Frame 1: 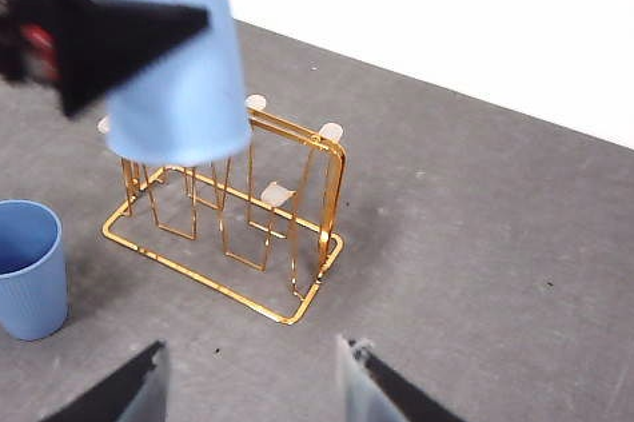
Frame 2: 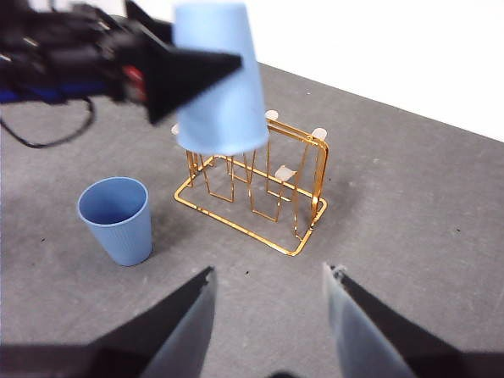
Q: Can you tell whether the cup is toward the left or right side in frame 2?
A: left
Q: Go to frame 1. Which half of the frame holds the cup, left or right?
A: left
